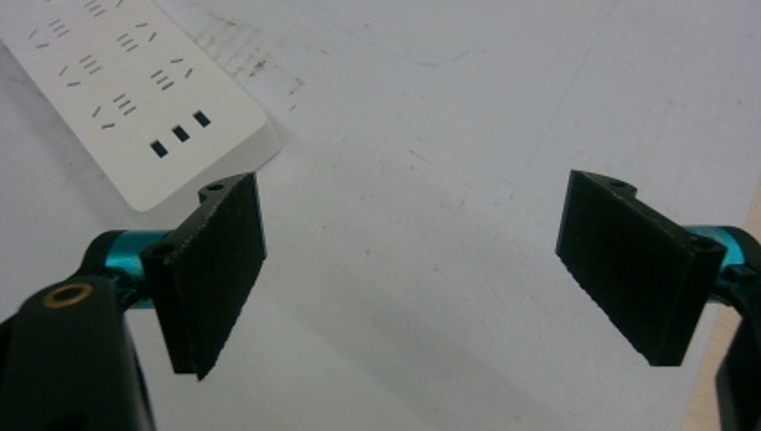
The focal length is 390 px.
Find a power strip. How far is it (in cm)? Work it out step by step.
Position in the image: (126, 88)
Opposite edges: (68, 129), (190, 40)
Size in the image = sqrt((190 - 68)^2 + (129 - 40)^2) = 151 px
Actual size: about 8.5 cm
Distance from the camera = focal length * actual size / size in the image = 390 * 8.5 / 151 = 22.0 cm
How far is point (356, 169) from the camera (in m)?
0.23
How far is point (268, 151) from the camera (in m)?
0.23
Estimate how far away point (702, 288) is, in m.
0.07
